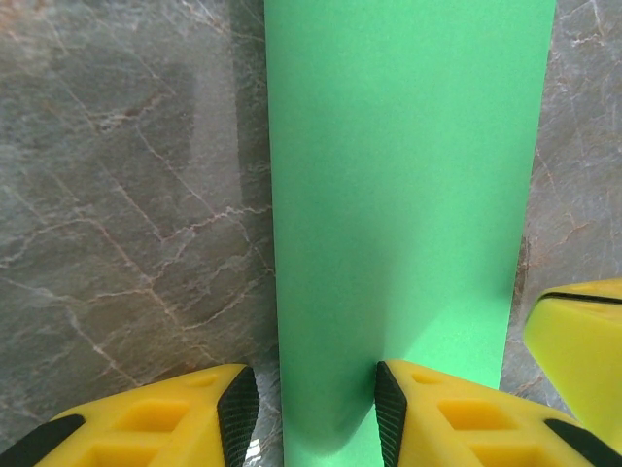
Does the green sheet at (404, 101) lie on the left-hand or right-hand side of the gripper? right
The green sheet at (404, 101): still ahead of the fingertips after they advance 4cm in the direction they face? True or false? false
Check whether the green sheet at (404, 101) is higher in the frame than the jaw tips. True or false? true
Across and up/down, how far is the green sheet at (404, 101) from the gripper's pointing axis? right by 2.0cm / up by 6.2cm
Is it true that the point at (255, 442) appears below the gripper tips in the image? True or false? true
